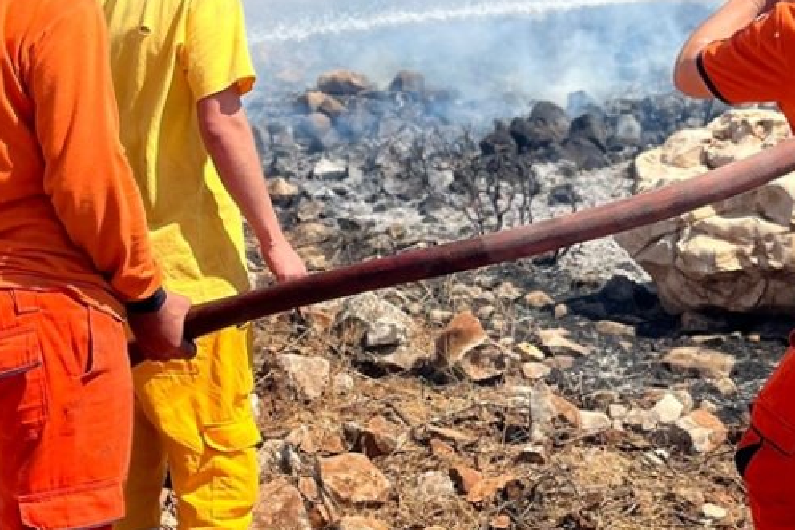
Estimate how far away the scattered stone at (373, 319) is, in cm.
541.4
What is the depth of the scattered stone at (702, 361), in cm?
555.1
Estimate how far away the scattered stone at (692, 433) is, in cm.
463.7
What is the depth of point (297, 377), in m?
4.773
